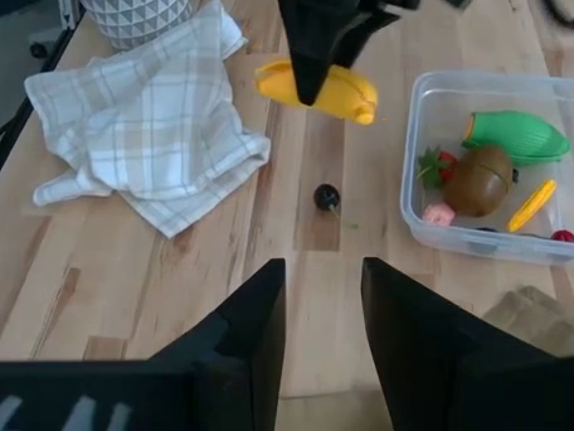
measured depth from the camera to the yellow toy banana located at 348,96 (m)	0.278
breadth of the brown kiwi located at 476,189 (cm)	4.6
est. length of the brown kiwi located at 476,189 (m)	0.066
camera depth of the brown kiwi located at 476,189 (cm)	34.0
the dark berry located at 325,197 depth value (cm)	38.9
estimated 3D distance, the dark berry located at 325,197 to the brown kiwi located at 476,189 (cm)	13.2
